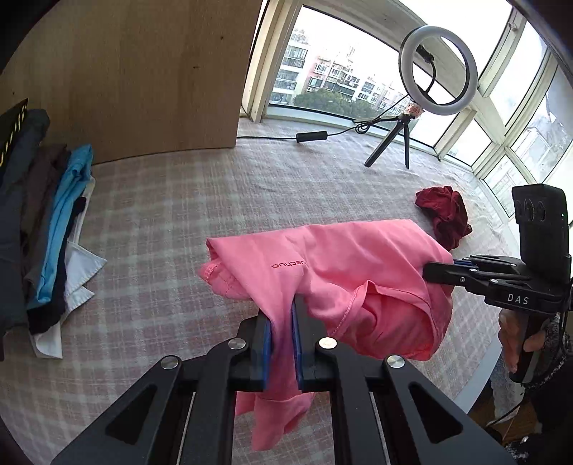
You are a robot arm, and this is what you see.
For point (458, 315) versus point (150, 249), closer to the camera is point (150, 249).
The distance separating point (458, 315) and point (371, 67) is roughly 669 millimeters.
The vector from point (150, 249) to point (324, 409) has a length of 276 millimeters.
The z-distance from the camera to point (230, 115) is 334 millimeters.
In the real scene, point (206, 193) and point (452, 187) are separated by 889 millimeters, point to point.
